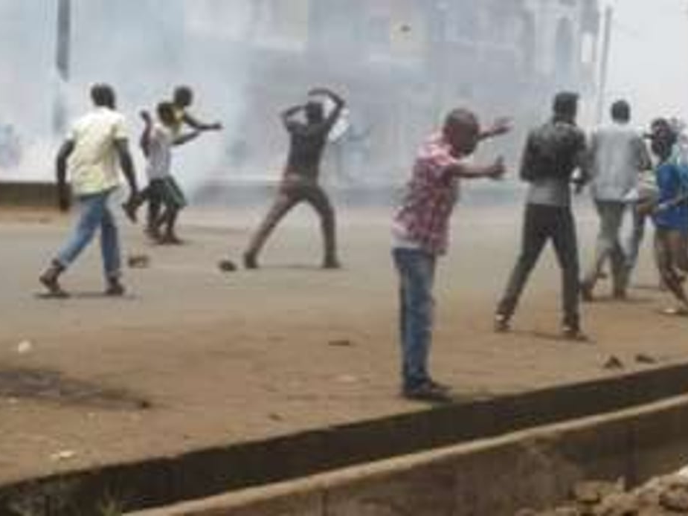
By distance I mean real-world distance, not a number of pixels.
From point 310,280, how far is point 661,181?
10.3ft

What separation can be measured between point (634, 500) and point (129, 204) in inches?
322

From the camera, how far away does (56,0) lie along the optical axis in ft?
139

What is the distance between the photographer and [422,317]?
26.7ft

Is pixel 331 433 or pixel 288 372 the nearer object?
pixel 331 433

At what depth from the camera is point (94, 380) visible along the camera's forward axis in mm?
8267

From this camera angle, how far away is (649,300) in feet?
48.7

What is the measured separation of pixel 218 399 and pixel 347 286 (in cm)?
671

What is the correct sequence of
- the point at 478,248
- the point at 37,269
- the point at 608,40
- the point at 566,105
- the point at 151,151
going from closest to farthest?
the point at 566,105, the point at 37,269, the point at 151,151, the point at 478,248, the point at 608,40

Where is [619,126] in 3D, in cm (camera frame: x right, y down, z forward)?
(216, -103, 1425)

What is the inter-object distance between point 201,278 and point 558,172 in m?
4.33

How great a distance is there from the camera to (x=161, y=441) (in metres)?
6.82

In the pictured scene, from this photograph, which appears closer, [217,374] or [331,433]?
[331,433]

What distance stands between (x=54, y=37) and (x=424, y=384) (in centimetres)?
3649

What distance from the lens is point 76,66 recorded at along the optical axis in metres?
39.8

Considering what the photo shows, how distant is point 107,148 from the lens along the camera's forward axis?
12.4m

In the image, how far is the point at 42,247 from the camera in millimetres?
17644

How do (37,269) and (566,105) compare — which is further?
(37,269)

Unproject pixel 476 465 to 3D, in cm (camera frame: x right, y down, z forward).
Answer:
(55, 86, 749)

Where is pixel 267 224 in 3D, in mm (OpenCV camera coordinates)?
(-662, -292, 15646)

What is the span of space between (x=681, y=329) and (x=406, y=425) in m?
5.06

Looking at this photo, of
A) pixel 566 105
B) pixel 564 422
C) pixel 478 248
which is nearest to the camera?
pixel 564 422

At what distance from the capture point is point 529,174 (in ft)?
37.6
